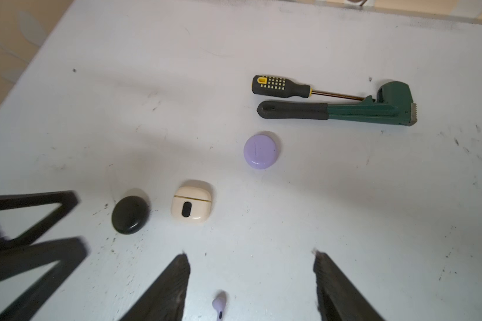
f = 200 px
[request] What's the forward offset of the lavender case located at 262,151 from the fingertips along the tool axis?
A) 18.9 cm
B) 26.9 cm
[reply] A
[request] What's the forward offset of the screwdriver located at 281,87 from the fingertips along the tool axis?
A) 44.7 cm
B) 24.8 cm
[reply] B
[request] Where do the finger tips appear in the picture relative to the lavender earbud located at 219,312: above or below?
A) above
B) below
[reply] A
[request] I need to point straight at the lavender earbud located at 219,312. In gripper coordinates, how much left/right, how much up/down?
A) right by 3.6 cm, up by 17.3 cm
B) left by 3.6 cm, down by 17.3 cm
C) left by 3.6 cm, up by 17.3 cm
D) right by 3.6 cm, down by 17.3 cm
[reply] B
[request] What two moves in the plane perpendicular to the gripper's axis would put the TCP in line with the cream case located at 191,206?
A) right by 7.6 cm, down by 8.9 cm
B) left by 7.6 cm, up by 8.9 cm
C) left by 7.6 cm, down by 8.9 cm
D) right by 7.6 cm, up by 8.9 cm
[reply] C
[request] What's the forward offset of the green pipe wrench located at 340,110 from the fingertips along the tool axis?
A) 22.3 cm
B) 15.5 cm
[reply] A
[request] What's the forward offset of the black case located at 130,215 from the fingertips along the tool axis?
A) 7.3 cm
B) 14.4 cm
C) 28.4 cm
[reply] B
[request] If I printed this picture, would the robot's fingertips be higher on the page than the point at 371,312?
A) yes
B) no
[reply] A
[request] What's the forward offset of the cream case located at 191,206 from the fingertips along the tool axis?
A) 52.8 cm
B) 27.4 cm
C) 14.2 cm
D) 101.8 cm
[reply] C
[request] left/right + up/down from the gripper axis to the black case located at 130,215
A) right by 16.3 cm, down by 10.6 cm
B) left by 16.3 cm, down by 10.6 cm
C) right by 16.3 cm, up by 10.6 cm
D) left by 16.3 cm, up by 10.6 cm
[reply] B
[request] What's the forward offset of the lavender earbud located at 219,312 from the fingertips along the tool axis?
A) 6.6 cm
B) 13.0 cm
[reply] A
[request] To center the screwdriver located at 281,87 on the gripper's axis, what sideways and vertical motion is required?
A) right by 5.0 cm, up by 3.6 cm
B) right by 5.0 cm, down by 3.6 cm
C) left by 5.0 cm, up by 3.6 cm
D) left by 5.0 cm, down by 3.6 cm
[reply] A
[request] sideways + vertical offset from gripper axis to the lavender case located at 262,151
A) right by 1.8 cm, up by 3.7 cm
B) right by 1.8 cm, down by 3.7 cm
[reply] B
